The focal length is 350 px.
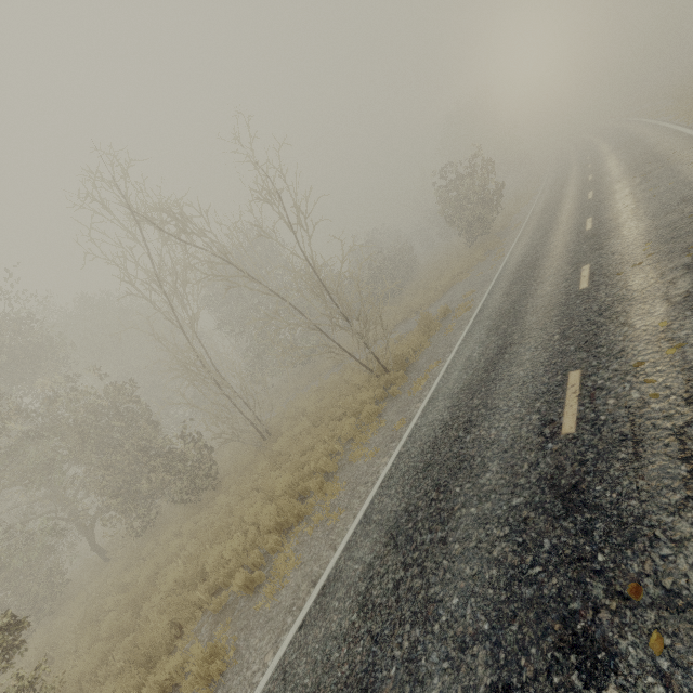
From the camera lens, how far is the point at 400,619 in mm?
4035

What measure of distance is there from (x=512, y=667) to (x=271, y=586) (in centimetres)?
474

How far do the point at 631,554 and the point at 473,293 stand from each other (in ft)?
43.7

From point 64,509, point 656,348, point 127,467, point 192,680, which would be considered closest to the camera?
point 656,348

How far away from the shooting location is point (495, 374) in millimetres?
7480

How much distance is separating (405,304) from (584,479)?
1875 centimetres

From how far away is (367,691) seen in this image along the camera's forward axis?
11.8ft

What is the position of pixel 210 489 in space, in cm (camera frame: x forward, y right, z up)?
(1519, -596, -629)

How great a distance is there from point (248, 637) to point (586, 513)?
18.7 feet

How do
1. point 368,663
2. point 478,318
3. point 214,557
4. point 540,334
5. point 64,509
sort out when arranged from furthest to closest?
point 64,509
point 478,318
point 214,557
point 540,334
point 368,663

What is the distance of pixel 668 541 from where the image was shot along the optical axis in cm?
300

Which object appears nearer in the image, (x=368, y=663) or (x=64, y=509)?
(x=368, y=663)

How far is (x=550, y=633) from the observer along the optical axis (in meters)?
2.98

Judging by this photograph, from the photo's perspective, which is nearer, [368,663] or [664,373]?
[368,663]

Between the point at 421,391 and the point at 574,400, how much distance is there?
492 centimetres

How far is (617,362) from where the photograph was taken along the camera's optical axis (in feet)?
17.4

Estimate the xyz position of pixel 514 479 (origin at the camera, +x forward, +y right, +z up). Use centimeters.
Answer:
(467, 227, -179)

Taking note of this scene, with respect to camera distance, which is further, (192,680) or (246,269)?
(246,269)

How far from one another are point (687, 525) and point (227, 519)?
1109 centimetres

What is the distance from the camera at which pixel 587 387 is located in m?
5.26

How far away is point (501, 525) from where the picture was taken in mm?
4195

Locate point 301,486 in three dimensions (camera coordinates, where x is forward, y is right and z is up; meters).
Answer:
(9.12, -1.18, -3.69)
